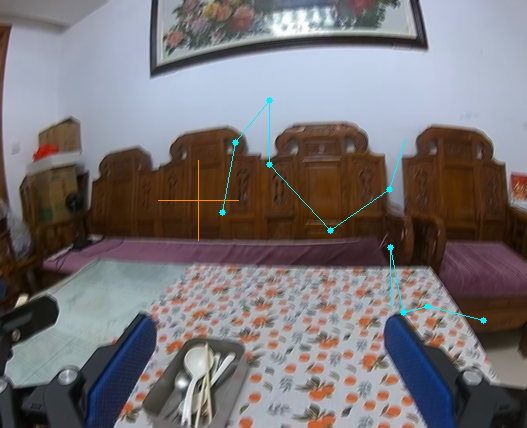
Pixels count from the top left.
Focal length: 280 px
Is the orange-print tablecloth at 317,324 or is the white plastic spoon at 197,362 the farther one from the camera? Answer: The orange-print tablecloth.
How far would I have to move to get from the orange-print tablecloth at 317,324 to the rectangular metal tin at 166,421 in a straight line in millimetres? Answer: 405 mm.
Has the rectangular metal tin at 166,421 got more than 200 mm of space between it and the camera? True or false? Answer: True.
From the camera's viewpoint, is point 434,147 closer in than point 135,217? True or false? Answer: True.
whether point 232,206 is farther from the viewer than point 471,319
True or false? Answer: True.
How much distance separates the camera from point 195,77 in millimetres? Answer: 1669 mm.
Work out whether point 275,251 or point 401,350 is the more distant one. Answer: Point 275,251.
